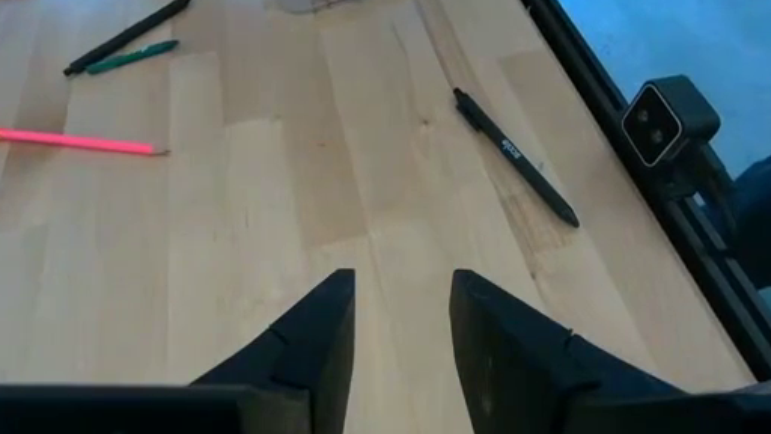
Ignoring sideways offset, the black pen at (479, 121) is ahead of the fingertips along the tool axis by 281 mm.
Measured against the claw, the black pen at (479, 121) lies right.
